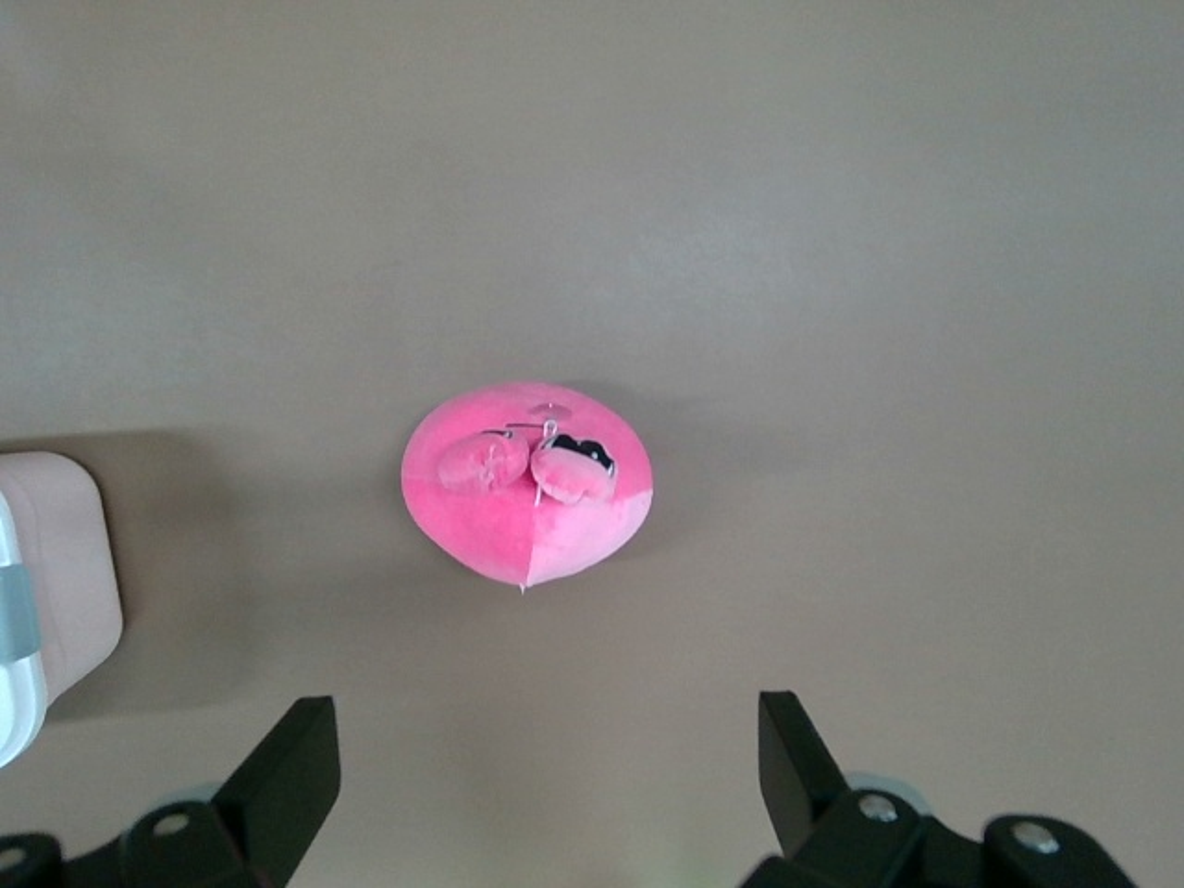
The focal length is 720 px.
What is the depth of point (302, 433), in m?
0.62
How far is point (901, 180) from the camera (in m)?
0.59
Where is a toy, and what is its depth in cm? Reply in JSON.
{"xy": [528, 487], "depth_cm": 47.2}
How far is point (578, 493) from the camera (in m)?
0.44
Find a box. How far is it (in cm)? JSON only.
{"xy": [49, 576], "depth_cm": 52.6}
